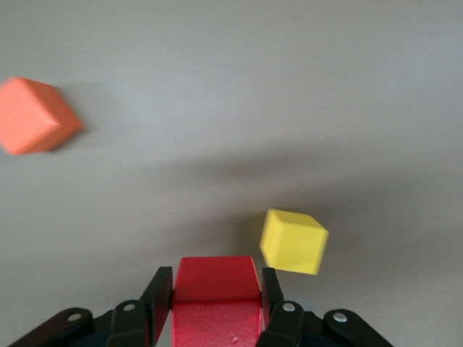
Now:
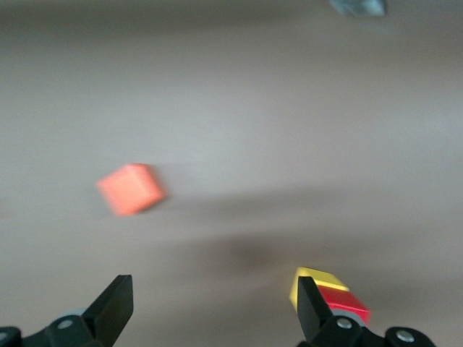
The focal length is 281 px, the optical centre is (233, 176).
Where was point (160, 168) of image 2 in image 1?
[75, 91]
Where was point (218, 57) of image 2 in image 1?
out of view
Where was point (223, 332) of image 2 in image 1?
hidden
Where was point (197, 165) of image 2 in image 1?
[125, 85]
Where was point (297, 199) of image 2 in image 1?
[263, 122]
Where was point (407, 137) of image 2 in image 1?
[407, 30]
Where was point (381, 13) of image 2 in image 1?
out of view
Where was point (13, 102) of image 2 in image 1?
out of view
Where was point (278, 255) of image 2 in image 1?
[242, 196]
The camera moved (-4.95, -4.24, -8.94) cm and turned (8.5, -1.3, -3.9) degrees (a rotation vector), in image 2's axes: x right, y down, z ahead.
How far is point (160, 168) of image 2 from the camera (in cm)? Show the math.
In image 1: (75, 91)
Lens distortion: small
Corrected for the turn = (75, 91) rotated by (-8.5, 1.3, 3.9) degrees = (93, 126)
Shift in x = 93 - 160 = -67 px
Pixels from centre = 93 - 233 = -140 px
Depth = (focal length · move right - pixels from centre · move ahead) / shift = (281 · (-4.95) - (-140) · (-8.94)) / (-67) = (-1390.95 - 1251.6) / (-67) = -2642.55 / (-67) = 39.4 cm
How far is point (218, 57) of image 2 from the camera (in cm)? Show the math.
In image 1: out of view, so can't triangulate
Depth ≈ 38.7 cm
